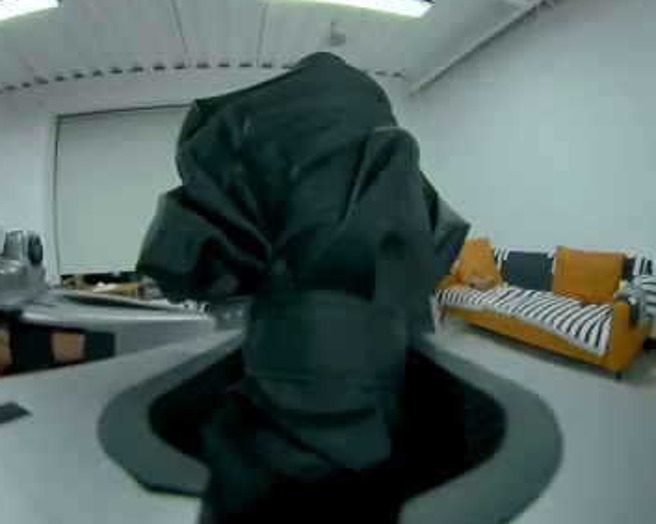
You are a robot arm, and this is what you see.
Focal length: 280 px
**Checking: how far is pixel 515,168 from my camera right now? Round it. Tell me briefly.**
That's 2.2 metres.

**Estimate the camera's range to pixel 577,275. Round it. Tell me briefly.**
Approximately 1.7 metres.

**Could you estimate how far pixel 511,151 is from the camera? Round it. Tell me briefly.**
About 2.2 metres.

**Say whether pixel 428,88 sits closer to the lens than pixel 389,43 does.**
no

**In this picture, how far from the camera is pixel 500,91? Round it. Tell me briefly.**
Close to 2.1 metres.

